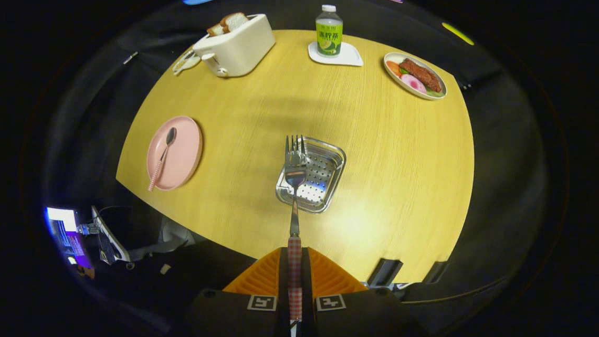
### Can you tell me whether the round wooden table at (387, 166) or the spoon at (162, 158) is closer to the camera?
the round wooden table

### How far back from the lens is the white coaster at (350, 58)?
35.4 centimeters

### For this image, determine the depth of the pink plate at (187, 145).
36.2 centimeters

